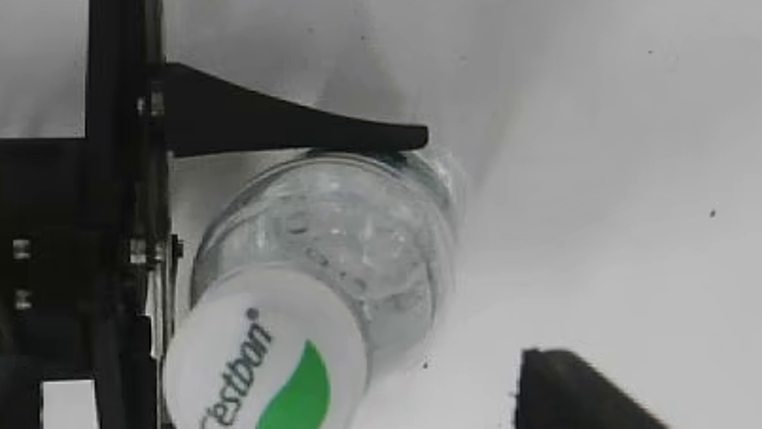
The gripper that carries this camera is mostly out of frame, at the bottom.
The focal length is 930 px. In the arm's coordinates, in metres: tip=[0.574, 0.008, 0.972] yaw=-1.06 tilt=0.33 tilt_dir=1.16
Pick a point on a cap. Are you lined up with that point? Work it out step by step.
Cap: at (252, 378)
Where the gripper would land: (308, 370)
Offset right in the picture ≈ -0.008 m
Offset up in the picture ≈ -0.001 m
Picture right, in the arm's axes = (cos(yaw), sin(yaw)) = (cos(-1.06), sin(-1.06)) = (0.489, -0.872)
Picture up, in the arm's axes = (-sin(yaw), cos(yaw)) = (0.872, 0.489)
Move = offset right * picture right + offset up * picture up = -0.008 * (0.489, -0.872) + (-0.001) * (0.872, 0.489) = (-0.005, 0.006) m
Target = tip + move = (0.574, 0.008) + (-0.005, 0.006) = (0.569, 0.014) m
Length of the move = sqrt((-0.005)^2 + 0.006^2) = 0.008 m
Lined up (within 0.02 m)? 0.008 < 0.02, so yes
